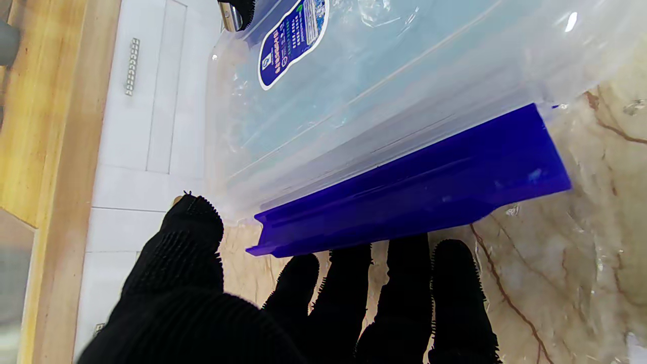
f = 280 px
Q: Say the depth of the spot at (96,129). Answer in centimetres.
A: 31.6 cm
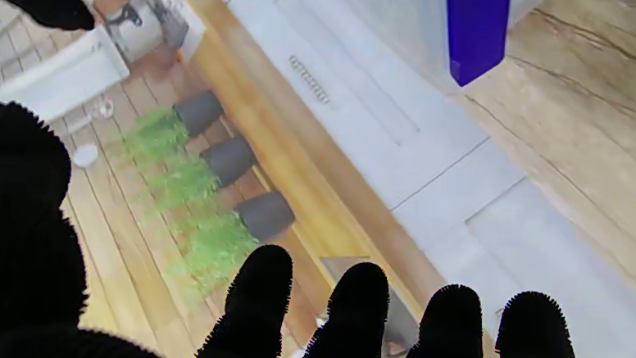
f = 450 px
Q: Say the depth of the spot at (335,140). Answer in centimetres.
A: 48.8 cm
